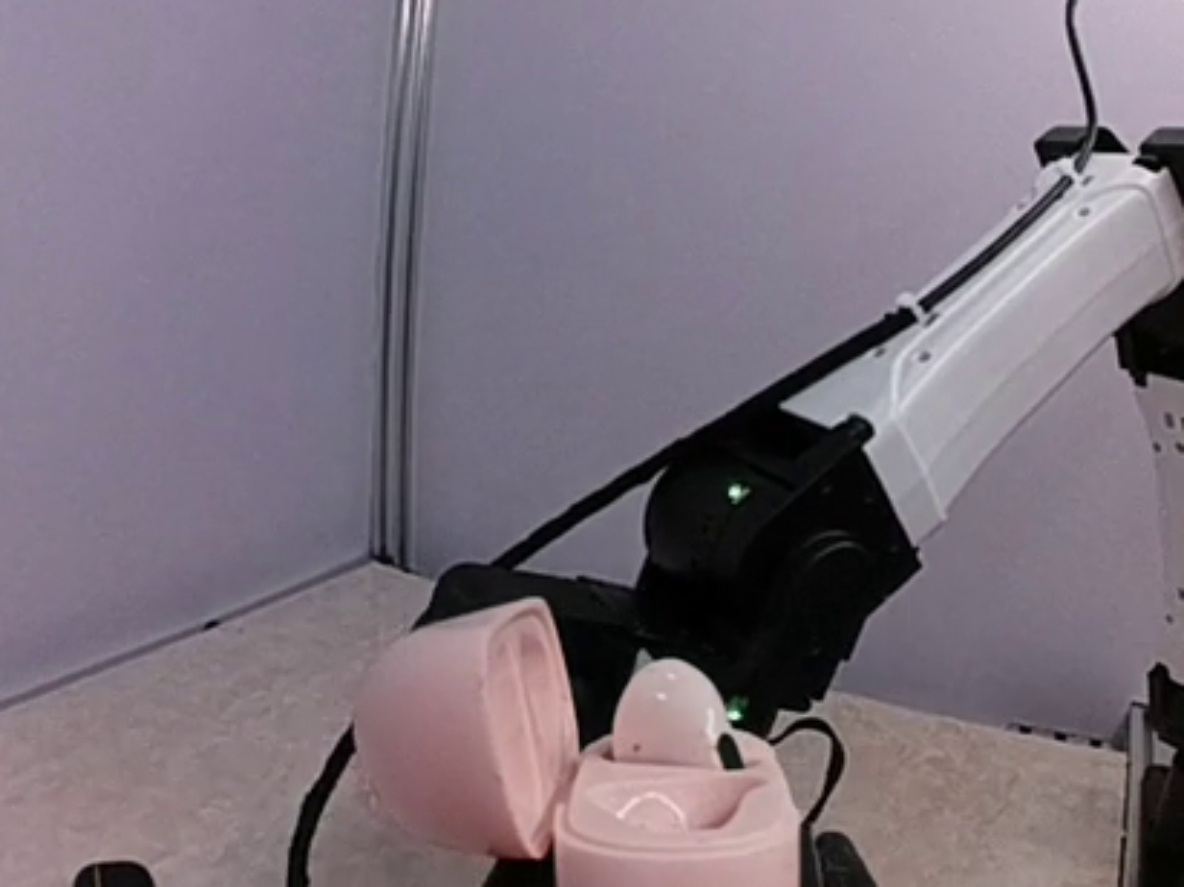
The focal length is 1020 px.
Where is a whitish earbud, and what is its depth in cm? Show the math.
Pixel: (672, 715)
Edges: (617, 714), (724, 714)
Span in pixels = 724 - 617 = 107 px
True span ≈ 1.1 cm
Distance = focal length · true span / span in pixels = 1020 · 1.1 / 107 = 10.5 cm
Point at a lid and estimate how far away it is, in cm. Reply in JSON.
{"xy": [468, 732], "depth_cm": 8.6}
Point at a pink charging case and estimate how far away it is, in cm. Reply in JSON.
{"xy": [672, 853], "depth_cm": 7.1}
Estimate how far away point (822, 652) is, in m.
0.31
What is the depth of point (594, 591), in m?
0.32
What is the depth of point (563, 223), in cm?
91.8
